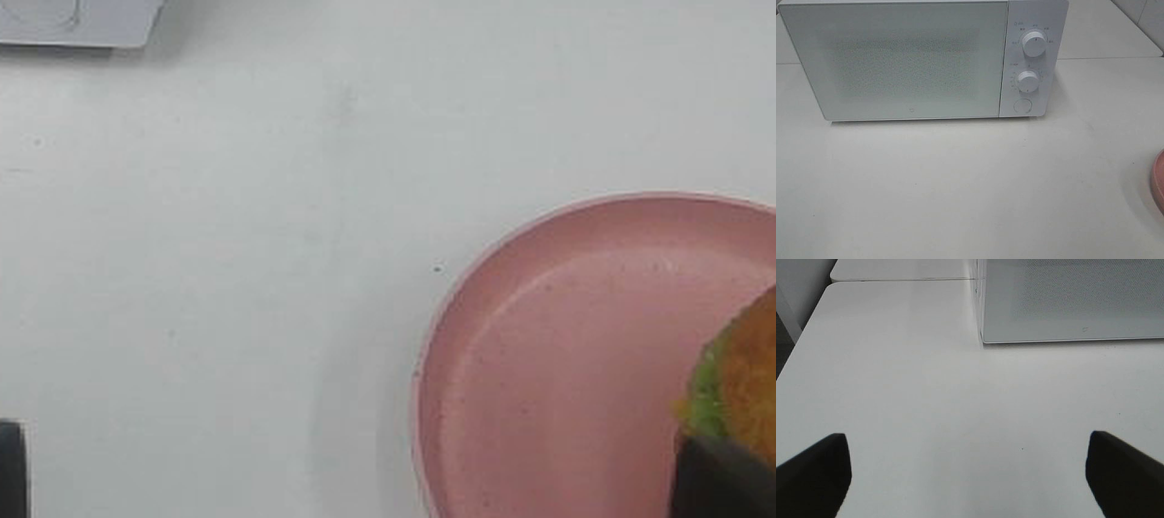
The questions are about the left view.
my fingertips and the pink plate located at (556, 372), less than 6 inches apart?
No
